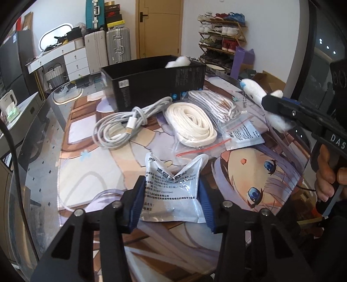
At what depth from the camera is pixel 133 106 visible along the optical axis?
0.19 m

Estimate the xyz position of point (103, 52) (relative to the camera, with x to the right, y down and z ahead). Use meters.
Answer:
(-0.975, -1.295, 1.352)

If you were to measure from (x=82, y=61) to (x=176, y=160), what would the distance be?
6.844 ft

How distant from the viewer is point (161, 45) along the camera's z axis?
81.96 inches

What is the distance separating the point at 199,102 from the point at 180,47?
112.54 inches

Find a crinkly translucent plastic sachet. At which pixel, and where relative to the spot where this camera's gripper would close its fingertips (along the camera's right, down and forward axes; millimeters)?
(174, 187), offset (1, 6, -9)

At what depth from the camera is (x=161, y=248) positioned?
89 mm

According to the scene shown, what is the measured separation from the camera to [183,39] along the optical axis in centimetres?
208.6

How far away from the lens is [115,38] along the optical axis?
1.27m

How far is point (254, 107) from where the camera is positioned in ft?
0.87

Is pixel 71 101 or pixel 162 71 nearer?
pixel 162 71

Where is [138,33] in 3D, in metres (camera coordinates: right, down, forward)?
(-0.609, -1.986, 1.711)

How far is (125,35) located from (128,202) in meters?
2.08

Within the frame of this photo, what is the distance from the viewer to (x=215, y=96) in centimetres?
21.5

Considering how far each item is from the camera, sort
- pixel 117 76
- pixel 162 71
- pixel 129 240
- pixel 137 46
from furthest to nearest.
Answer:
pixel 137 46 > pixel 117 76 > pixel 162 71 > pixel 129 240

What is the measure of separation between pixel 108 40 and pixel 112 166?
79.15 inches

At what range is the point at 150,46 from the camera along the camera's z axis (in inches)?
79.26
